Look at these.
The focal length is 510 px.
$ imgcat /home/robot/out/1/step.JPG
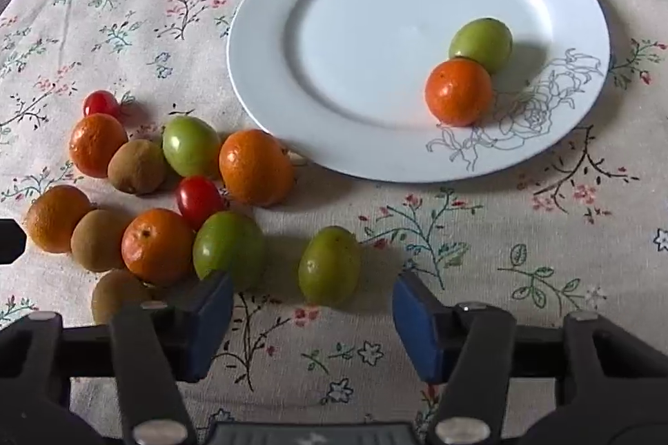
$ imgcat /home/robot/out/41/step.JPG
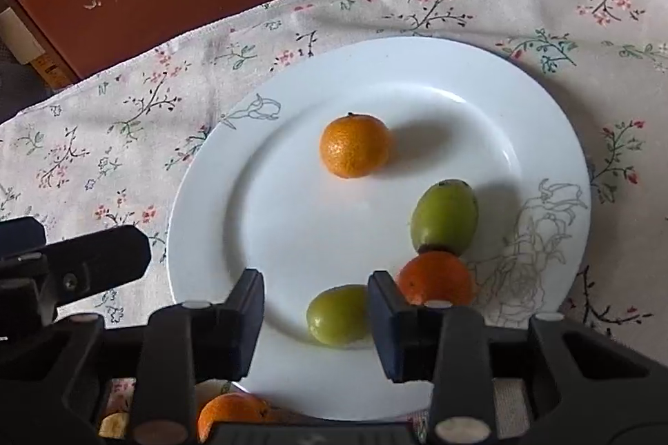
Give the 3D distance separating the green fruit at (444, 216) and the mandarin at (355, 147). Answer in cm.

5.6

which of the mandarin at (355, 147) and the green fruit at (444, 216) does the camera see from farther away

mandarin

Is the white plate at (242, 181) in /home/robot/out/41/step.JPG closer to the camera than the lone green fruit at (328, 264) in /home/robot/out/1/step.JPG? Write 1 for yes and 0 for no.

0

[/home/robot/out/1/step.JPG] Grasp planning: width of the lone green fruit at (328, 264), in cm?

2.4

